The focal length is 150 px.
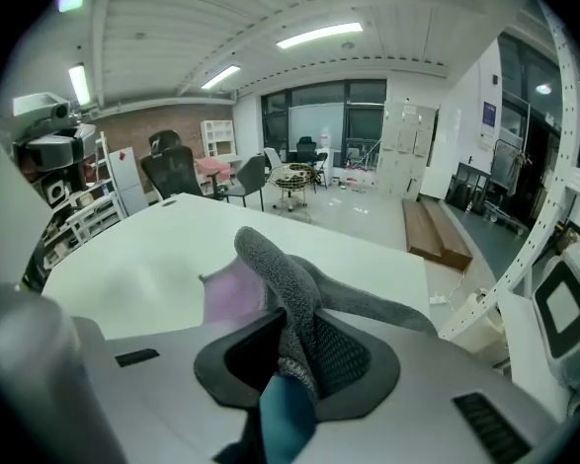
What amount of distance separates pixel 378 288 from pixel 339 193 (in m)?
3.011

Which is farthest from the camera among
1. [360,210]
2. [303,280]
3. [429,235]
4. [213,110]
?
[213,110]

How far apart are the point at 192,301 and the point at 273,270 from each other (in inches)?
4.82

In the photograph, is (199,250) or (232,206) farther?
(232,206)

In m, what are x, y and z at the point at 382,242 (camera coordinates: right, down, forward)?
(1.033, 0.112, 1.478)

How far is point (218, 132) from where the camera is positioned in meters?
3.859

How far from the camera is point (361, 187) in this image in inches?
121.05

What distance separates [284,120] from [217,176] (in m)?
2.472

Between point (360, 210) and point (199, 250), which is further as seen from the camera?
point (360, 210)

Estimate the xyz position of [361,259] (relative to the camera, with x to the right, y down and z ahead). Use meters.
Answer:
(0.095, 0.036, 0.185)

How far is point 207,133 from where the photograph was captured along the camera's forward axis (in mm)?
3590

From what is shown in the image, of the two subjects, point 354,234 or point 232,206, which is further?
point 354,234

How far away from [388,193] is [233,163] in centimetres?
441.2

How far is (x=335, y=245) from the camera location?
0.213 metres

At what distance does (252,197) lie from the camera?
2.727m

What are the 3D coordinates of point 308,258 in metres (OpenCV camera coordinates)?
(0.025, 0.035, 0.195)

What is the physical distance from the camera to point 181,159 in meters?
0.962

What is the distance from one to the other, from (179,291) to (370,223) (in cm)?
206.8

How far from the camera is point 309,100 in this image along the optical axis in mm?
3106

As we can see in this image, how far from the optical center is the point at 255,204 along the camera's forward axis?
2436mm

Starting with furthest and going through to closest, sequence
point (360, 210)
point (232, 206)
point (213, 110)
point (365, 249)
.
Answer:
point (213, 110) > point (360, 210) > point (232, 206) > point (365, 249)

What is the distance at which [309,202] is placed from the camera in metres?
2.482

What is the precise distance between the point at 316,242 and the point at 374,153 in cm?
362.3
